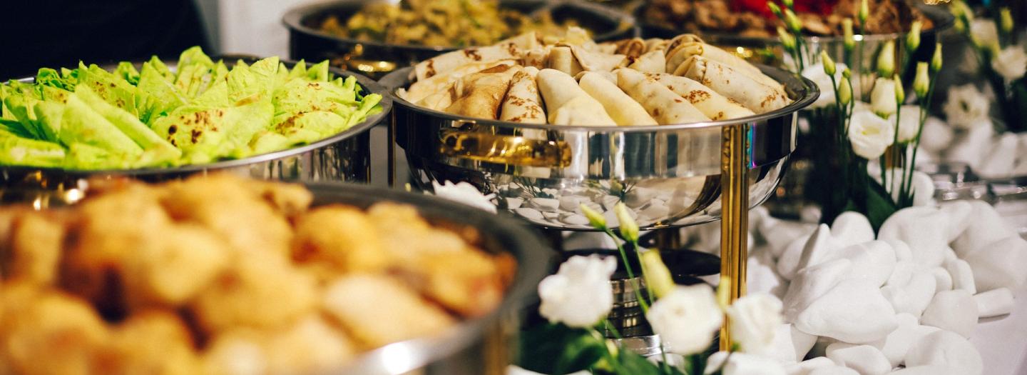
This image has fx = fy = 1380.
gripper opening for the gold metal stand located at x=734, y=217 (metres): 0.02
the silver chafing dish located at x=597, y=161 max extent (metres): 0.34
